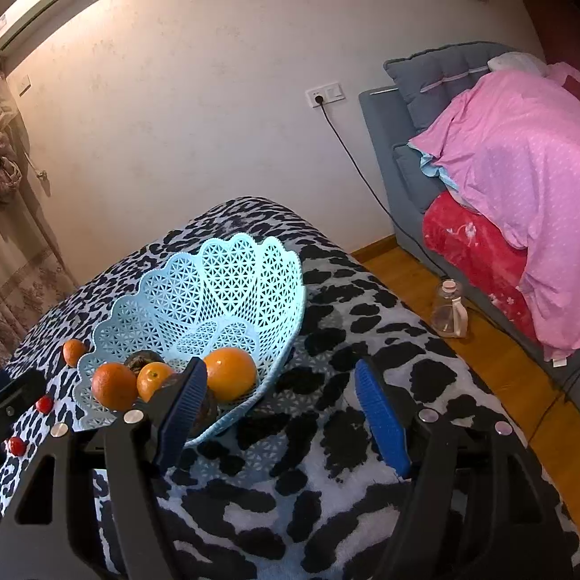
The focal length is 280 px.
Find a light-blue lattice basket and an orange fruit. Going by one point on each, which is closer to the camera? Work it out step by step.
Light-blue lattice basket: pixel (240, 292), depth: about 26.3 cm
Orange fruit: pixel (230, 365), depth: about 17.0 cm
Depths: 17.0 < 26.3
Closer to the camera: orange fruit
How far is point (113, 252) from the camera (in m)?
1.188
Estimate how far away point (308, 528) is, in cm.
9.8
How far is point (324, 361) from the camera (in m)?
0.187
